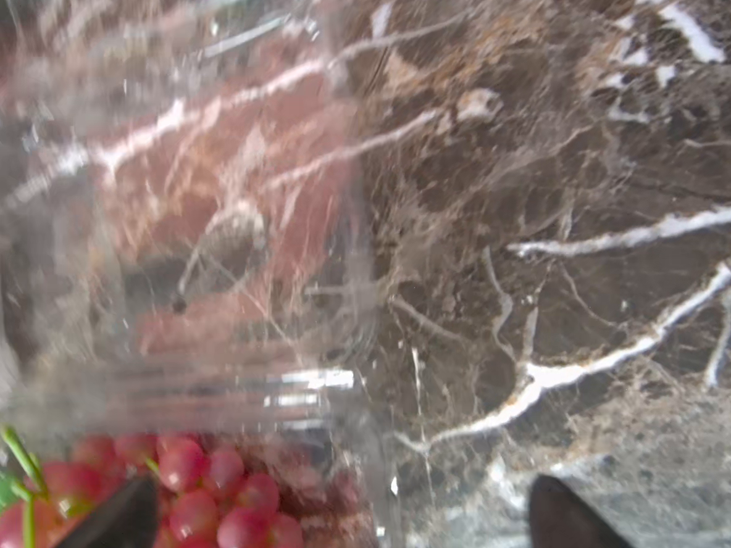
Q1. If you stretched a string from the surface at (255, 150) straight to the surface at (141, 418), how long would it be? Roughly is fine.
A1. 14 centimeters

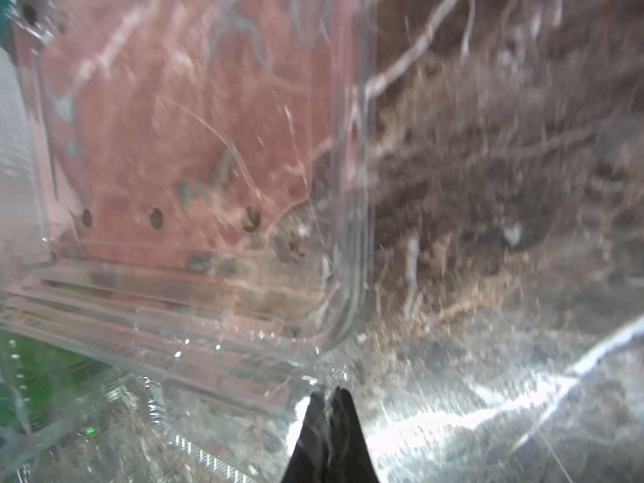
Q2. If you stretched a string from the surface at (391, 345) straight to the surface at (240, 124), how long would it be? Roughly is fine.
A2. 16 centimeters

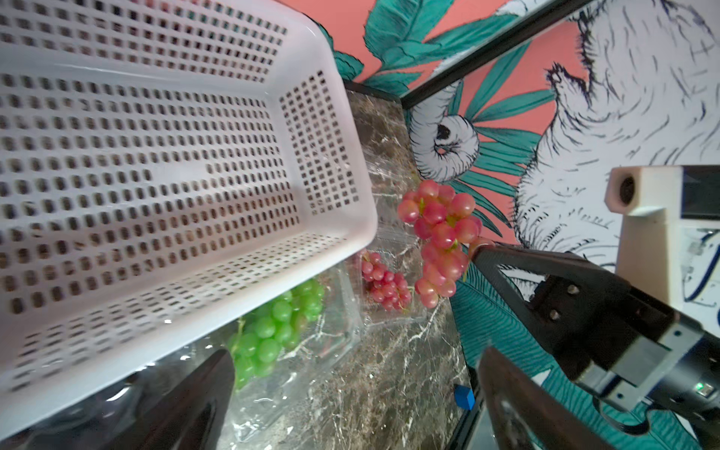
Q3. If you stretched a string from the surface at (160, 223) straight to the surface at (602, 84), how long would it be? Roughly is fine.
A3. 72 centimeters

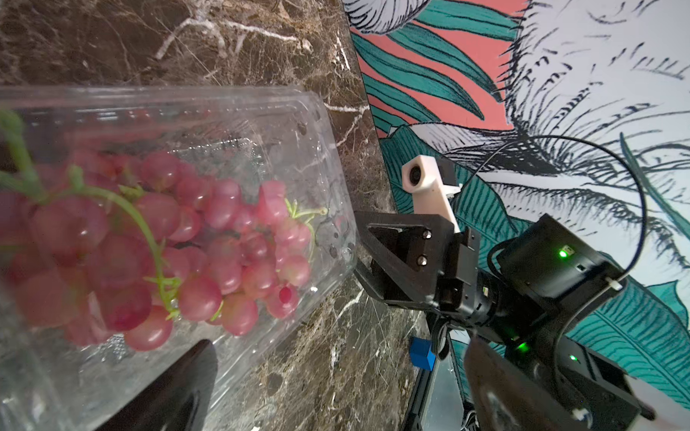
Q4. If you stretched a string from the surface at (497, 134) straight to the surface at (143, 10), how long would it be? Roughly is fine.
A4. 42 centimeters

